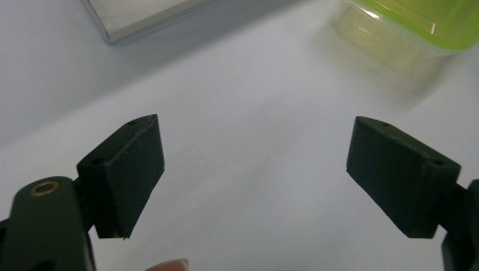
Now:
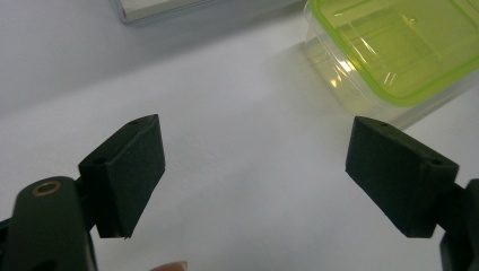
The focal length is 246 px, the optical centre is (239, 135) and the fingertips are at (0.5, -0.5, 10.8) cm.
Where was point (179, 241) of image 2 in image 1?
[180, 243]
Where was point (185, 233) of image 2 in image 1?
[186, 235]
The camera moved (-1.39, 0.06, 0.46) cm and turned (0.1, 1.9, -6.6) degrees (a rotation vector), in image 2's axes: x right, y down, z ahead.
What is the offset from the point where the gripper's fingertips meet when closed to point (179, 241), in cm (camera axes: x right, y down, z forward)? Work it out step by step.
In image 1: (180, 243)
Lens distortion: small
Corrected for the turn = (180, 243) rotated by (-0.1, -1.9, 6.6) degrees = (159, 236)
Parallax in x = 159 - 179 = -20 px
Pixels from centre = 159 - 239 = -80 px
Depth = (focal length * move right - pixels from centre * move ahead) / parallax = (246 * (-1.39) - (-80) * 0.46) / (-20) = (-341.94 - (-36.8)) / (-20) = -305.14 / (-20) = 15.3 cm
Right of the camera = (x - centre x) * depth / focal length = (179 - 239) * 15.3 / 246 = -3.7 cm
Down from the camera = (y - centre y) * depth / focal length = (241 - 135) * 15.3 / 246 = 6.6 cm
From the fingertips = (right, down, depth) - fingertips = (-3.7, 6.6, 15.3) - (0.5, -0.5, 10.8) = (-4.2, 7.1, 4.5) cm
Between the fingers? no
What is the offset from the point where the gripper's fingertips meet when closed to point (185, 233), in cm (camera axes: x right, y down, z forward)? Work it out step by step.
In image 1: (186, 235)
Lens distortion: small
Corrected for the turn = (186, 235) rotated by (-0.1, -1.9, 6.6) degrees = (166, 229)
Parallax in x = 166 - 185 = -19 px
Pixels from centre = 166 - 239 = -73 px
Depth = (focal length * move right - pixels from centre * move ahead) / parallax = (246 * (-1.39) - (-73) * 0.46) / (-19) = (-341.94 - (-33.58)) / (-19) = -308.36 / (-19) = 16.2 cm
Right of the camera = (x - centre x) * depth / focal length = (185 - 239) * 16.2 / 246 = -3.6 cm
Down from the camera = (y - centre y) * depth / focal length = (233 - 135) * 16.2 / 246 = 6.5 cm
From the fingertips = (right, down, depth) - fingertips = (-3.6, 6.5, 16.2) - (0.5, -0.5, 10.8) = (-4.1, 7.0, 5.4) cm
Between the fingers? no
